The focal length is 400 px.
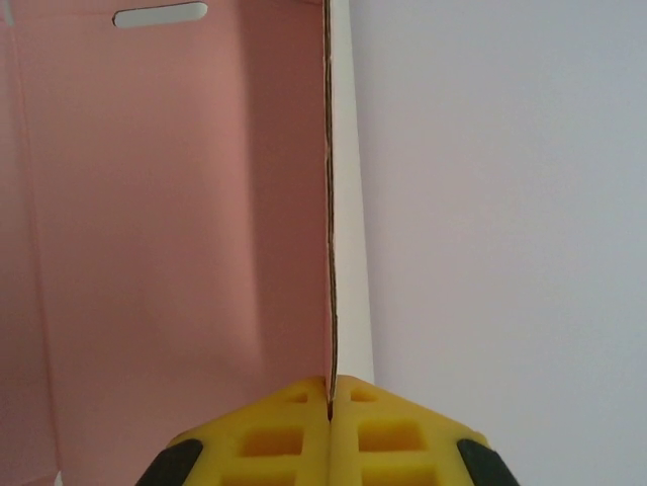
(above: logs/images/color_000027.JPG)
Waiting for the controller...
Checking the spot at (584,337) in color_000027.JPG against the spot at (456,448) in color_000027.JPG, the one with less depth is the spot at (456,448) in color_000027.JPG.
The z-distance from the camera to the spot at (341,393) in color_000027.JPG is 3 inches.
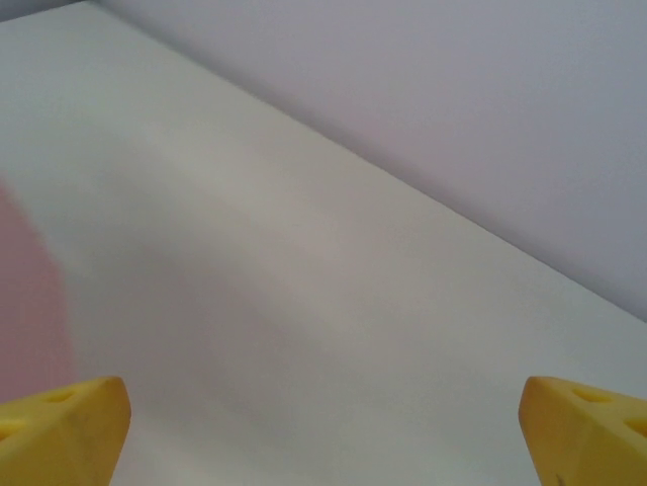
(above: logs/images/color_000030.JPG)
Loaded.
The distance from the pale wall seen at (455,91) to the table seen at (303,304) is 13 inches.
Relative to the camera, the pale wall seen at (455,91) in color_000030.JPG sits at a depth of 19 inches.
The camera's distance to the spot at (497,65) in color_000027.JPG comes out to 17 inches.
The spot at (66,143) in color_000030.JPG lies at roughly 20 inches from the camera.
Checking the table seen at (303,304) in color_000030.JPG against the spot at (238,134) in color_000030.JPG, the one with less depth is the table seen at (303,304) in color_000030.JPG.
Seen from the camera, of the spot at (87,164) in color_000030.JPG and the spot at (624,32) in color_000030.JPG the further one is the spot at (87,164) in color_000030.JPG.
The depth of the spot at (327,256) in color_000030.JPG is 18 inches.
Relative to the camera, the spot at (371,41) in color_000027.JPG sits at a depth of 19 inches.
